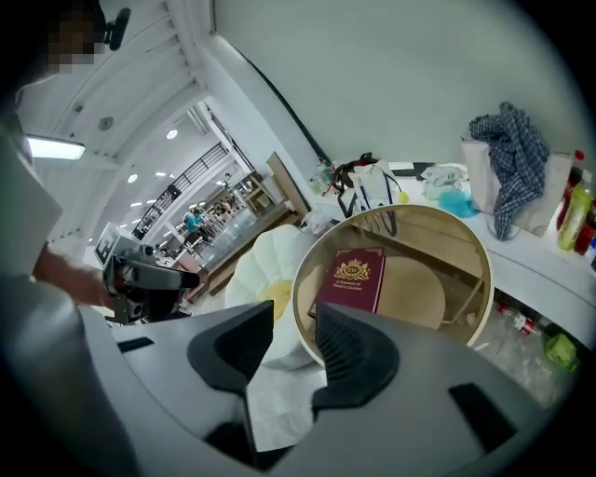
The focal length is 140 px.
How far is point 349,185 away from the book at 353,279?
0.88 m
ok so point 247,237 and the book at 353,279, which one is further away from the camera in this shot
point 247,237
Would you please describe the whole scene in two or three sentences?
A gripper reaches toward a round, gold-rimmed table with a dark red book on it, next to a white flower-shaped object with a yellow centre. Behind it, a white counter along the wall holds bags, a checked cloth and some bottles. To the left, a large bright hall with ceiling lights and a railing stretches into the background, and part of a person is visible at the edge.
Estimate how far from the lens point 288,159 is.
1.32 m
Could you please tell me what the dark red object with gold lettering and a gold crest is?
A book
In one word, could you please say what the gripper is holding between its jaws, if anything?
Nothing
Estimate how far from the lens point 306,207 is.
1.82 m
